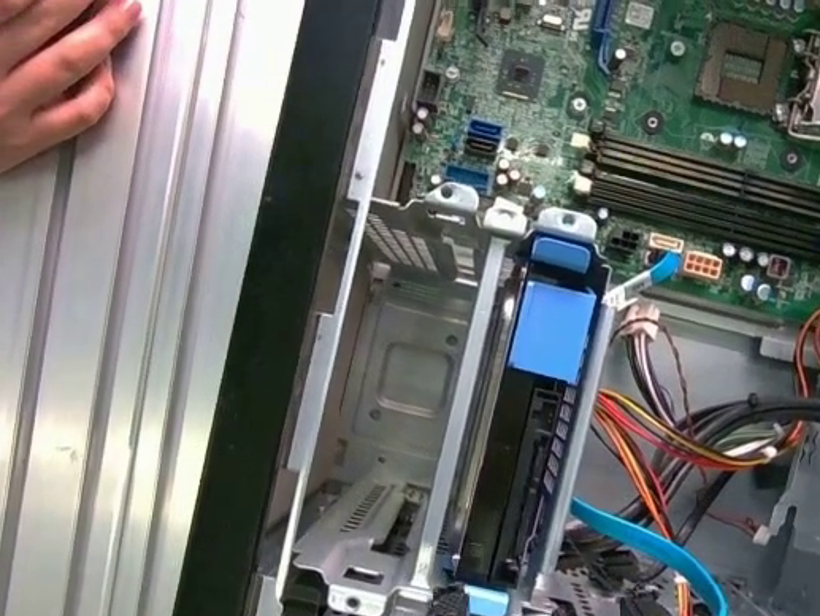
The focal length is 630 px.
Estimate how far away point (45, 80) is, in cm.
29.9
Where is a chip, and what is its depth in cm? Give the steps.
Pixel: (744, 59)
Endpoints: (707, 58), (780, 78)
Span in pixels = sqrt((780 - 707)^2 + (78 - 58)^2) = 76 px
Actual span: about 3.9 cm
Depth = focal length * actual span / span in pixels = 630 * 3.9 / 76 = 32.3 cm
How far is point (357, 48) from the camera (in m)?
0.165
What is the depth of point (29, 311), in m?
0.338
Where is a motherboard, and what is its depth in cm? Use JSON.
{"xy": [632, 111], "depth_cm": 32.2}
